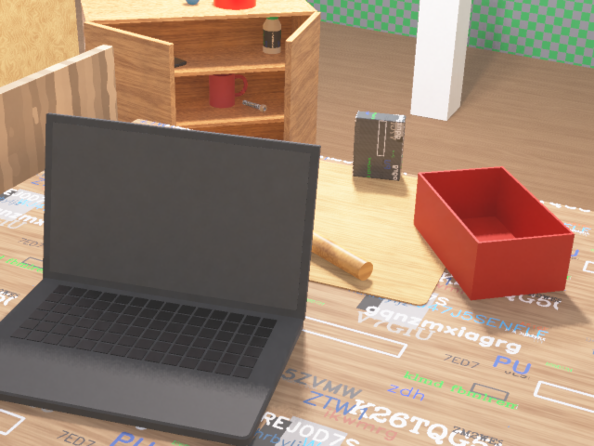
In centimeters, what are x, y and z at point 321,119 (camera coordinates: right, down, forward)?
(9.3, -39.3, 353.3)

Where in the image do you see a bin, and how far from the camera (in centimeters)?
(492,218), 128.4 centimeters

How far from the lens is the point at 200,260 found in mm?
1047

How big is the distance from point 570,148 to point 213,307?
255.1 centimetres

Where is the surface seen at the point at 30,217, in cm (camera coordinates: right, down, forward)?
(-36.2, -0.7, 126.3)

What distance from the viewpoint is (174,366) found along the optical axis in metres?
0.948

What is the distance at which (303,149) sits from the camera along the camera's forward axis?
0.993m

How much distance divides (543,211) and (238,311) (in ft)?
1.319

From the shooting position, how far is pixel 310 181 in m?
0.998

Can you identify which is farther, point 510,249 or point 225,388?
point 510,249

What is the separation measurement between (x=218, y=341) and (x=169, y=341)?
0.052 m

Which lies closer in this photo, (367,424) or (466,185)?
(367,424)

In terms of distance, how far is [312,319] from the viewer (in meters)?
1.056

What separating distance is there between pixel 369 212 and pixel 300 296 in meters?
0.304

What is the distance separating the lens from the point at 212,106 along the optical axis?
242.5 centimetres

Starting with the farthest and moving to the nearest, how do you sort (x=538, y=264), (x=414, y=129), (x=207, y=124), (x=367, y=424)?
(x=414, y=129)
(x=207, y=124)
(x=538, y=264)
(x=367, y=424)

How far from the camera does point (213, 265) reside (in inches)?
41.13

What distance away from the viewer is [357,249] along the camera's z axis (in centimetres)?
120.2

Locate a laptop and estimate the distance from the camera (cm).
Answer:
(164, 277), 106.2 cm
